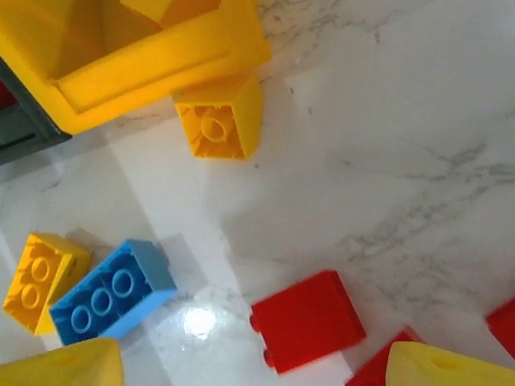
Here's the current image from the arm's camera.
In the real world, the longest dimension of the blue brick is about 68 millimeters.
Measured from the camera, the blue brick is 214 millimeters away.
The blue brick is approximately 36 millimeters in width.
